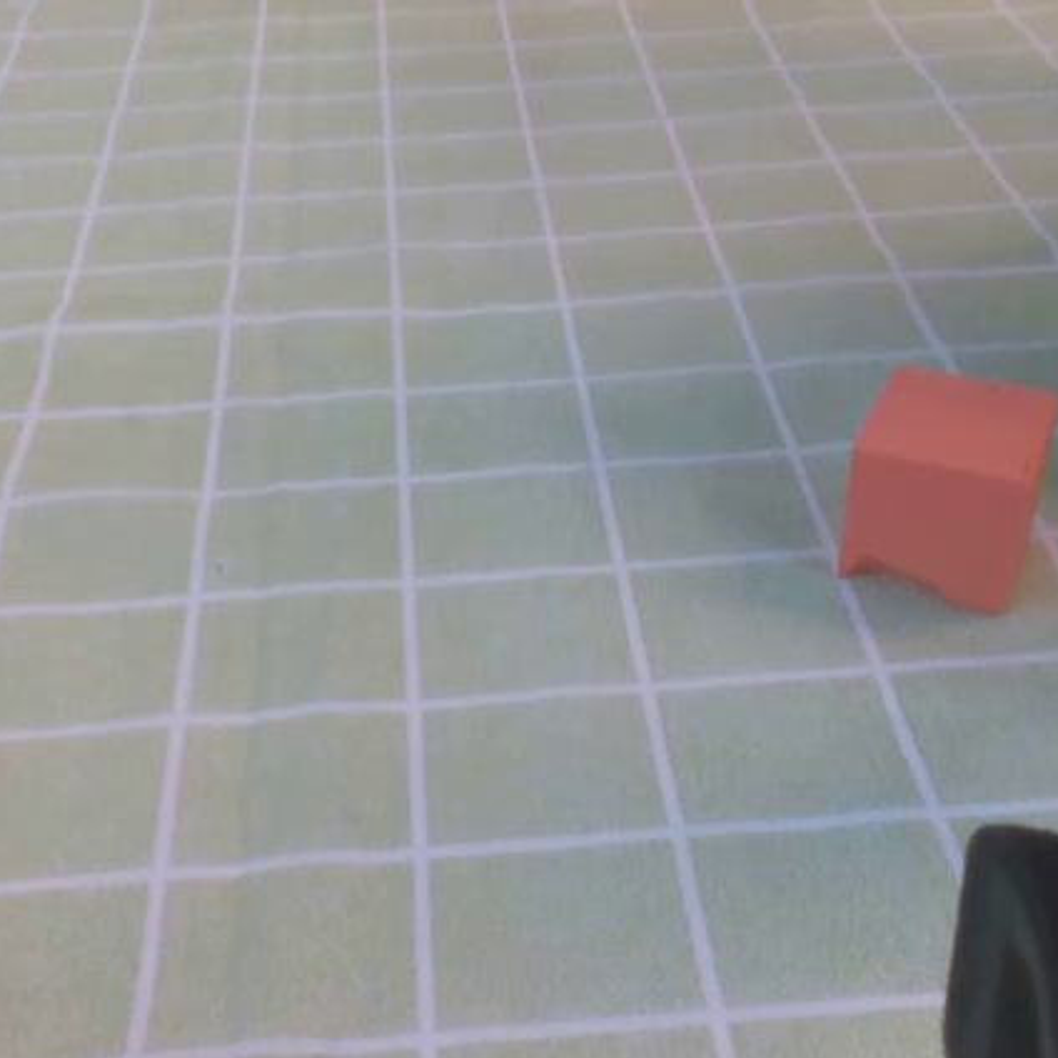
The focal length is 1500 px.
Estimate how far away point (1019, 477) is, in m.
0.298
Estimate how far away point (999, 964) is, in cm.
10.2
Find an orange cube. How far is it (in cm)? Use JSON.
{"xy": [946, 490], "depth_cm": 30.5}
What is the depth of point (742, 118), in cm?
51.4
